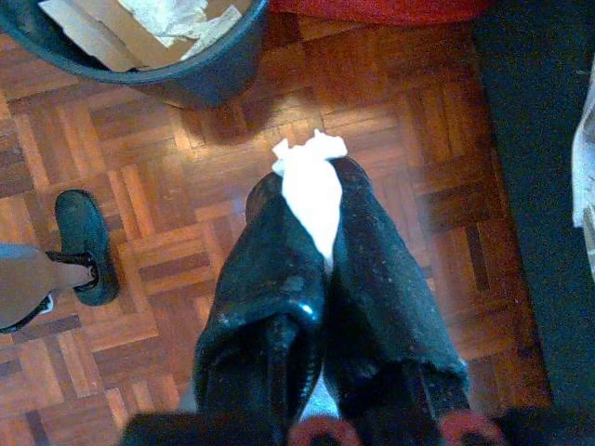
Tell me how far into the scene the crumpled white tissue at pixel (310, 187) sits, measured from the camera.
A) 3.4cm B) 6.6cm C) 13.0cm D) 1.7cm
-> B) 6.6cm
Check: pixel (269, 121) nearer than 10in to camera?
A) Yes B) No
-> B) No
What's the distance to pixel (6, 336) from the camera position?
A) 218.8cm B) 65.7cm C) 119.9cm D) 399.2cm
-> B) 65.7cm
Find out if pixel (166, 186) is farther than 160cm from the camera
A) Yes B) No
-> B) No
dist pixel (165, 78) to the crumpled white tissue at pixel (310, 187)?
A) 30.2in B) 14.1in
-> B) 14.1in
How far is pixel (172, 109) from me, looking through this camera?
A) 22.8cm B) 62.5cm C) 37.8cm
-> B) 62.5cm
